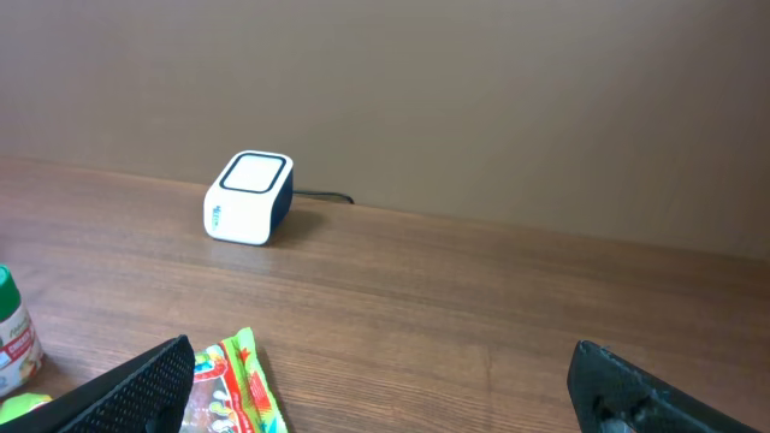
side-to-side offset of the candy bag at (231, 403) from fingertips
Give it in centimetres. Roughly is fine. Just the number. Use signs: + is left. 10
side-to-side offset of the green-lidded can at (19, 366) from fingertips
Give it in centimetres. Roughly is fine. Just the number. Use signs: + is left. 27
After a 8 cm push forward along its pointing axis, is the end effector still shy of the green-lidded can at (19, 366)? Yes.
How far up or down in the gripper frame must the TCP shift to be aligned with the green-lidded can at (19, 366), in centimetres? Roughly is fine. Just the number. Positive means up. -15
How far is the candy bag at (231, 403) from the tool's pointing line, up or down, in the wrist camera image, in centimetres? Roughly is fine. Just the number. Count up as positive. -15
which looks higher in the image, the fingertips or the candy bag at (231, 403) The fingertips.
